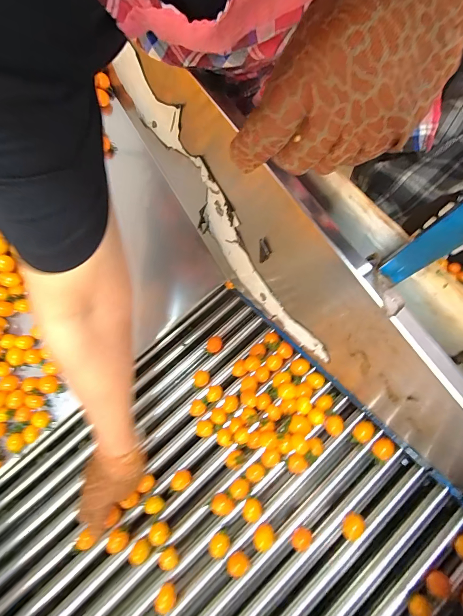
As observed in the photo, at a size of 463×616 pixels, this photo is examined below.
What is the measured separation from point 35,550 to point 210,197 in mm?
587

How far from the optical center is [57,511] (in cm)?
48.0

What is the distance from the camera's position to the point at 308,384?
0.474m

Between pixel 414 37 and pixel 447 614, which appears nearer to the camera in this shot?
pixel 414 37

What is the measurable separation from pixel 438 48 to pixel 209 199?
1.196ft

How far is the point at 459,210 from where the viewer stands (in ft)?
0.718

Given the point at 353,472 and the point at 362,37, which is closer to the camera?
the point at 362,37

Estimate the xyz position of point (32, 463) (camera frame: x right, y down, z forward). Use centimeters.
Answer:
(-33.1, 25.9, 51.4)

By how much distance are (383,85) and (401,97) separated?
0.013m

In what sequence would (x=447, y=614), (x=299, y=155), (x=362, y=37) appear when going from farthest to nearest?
(x=447, y=614)
(x=299, y=155)
(x=362, y=37)

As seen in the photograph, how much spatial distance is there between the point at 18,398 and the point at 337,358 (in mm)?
472

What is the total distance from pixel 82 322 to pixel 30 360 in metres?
0.303

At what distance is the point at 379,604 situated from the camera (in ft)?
1.182

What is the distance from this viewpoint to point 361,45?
12.4 centimetres

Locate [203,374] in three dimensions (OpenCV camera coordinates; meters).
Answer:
(-0.048, 0.113, 0.524)

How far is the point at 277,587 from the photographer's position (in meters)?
0.389

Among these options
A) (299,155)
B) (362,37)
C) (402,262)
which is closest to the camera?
(362,37)

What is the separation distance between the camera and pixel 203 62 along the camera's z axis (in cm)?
31.7

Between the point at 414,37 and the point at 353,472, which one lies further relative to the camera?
the point at 353,472

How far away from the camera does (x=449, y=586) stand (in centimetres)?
35.3

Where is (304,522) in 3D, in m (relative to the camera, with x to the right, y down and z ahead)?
(0.098, 0.286, 0.412)

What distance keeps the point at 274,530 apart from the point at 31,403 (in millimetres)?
394

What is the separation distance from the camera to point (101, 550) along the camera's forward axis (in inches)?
17.53
